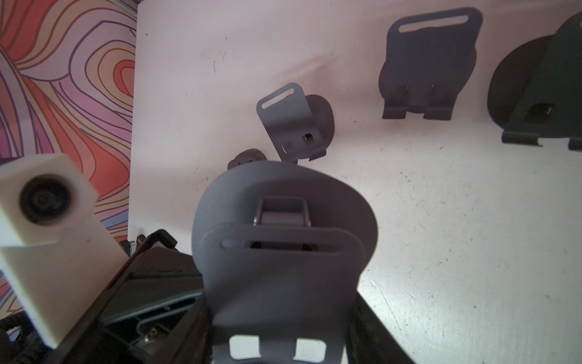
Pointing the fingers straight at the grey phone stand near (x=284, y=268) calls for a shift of 1 mm to the right and 28 mm up.
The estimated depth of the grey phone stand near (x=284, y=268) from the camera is 74 mm.
